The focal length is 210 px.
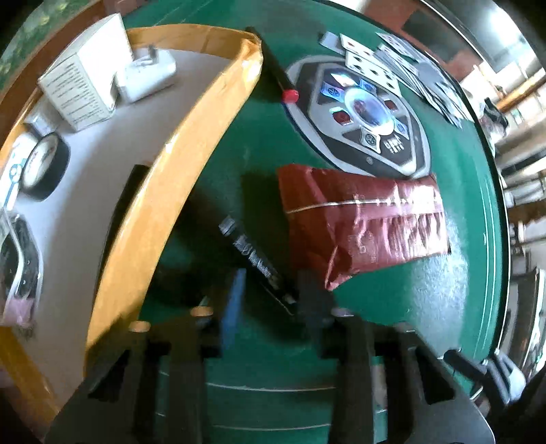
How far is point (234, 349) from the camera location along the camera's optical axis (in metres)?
0.118

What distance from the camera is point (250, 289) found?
0.420ft

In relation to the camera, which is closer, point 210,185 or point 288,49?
point 210,185

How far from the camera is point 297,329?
0.128 m

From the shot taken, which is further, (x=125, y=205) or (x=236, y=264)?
(x=236, y=264)

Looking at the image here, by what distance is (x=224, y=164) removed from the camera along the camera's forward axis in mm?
142

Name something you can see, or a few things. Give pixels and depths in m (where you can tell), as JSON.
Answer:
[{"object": "black marker", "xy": [254, 260], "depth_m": 0.125}, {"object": "yellow-rimmed tray", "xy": [177, 164], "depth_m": 0.083}, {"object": "red cap", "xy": [290, 96], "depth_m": 0.154}, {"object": "dark red pouch", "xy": [369, 229], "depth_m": 0.125}, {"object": "white box", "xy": [85, 92]}]

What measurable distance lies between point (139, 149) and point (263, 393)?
195mm

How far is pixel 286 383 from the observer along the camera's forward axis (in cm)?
11.8

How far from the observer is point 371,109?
0.184 meters

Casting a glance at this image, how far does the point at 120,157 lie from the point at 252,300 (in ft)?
0.447

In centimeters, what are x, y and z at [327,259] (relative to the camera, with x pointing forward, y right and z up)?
(12.1, 3.4, -2.1)

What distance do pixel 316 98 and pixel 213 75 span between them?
97 millimetres

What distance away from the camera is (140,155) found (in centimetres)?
12.0

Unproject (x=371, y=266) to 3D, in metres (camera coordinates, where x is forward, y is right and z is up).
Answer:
(0.123, 0.065, -0.027)

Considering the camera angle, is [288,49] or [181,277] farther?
[288,49]

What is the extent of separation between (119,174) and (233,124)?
0.309ft

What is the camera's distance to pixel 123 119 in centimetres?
12.0
